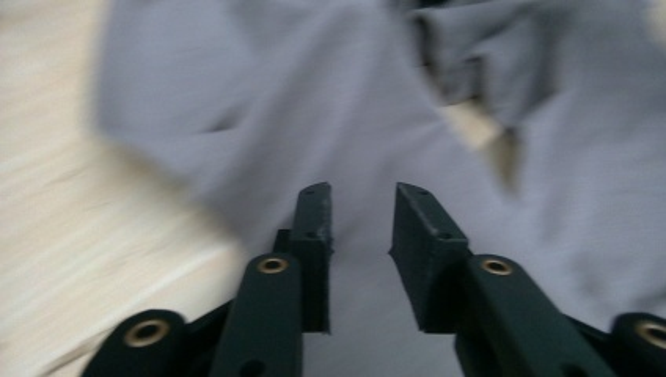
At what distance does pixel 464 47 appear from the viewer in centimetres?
19.5

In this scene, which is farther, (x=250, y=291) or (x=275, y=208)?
(x=275, y=208)

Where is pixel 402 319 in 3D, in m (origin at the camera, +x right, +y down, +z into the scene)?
(0.024, 0.044, 0.115)

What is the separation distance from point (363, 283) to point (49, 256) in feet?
0.450

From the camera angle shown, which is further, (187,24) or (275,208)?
(187,24)

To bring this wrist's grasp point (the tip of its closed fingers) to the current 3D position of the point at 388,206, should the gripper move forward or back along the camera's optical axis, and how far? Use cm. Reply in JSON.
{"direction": "forward", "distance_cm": 3.8}

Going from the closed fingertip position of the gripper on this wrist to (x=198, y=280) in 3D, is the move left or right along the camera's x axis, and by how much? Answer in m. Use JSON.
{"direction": "left", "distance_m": 0.067}

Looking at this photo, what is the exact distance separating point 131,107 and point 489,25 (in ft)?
0.670

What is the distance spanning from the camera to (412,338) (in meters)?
0.111

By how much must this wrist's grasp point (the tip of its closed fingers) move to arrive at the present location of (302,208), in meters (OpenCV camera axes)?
(-0.017, -0.003, -0.028)

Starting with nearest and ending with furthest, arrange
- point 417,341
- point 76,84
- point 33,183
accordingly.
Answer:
point 417,341
point 33,183
point 76,84

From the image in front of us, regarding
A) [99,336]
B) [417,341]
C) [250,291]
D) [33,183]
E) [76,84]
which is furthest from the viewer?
[76,84]

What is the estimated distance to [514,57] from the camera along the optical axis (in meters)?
0.198

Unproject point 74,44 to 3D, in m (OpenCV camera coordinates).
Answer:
(-0.167, -0.093, 0.218)

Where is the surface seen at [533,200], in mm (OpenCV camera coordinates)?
(97, 6, 164)

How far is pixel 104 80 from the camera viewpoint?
0.594 ft

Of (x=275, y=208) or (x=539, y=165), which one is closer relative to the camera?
(x=275, y=208)

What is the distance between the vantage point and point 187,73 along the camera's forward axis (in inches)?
7.50

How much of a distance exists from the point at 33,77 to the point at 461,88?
0.252m

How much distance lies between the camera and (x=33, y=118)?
0.187 metres

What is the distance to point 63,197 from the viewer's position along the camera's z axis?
0.162m

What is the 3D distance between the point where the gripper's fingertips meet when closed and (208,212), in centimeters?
8.3

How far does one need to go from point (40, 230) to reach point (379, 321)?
15.6 centimetres

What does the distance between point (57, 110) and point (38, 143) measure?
0.076 ft

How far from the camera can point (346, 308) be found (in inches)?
4.64

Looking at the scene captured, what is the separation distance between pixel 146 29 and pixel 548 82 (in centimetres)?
24.1

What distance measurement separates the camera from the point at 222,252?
0.493ft
